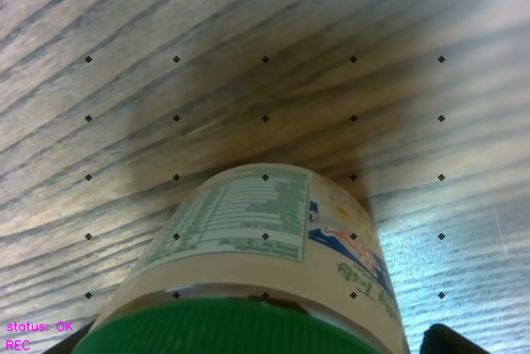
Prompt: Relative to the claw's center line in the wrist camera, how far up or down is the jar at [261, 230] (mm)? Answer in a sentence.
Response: Moving 37 millimeters up aligns it.

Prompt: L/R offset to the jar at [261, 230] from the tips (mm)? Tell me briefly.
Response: 3 millimeters to the left, roughly.

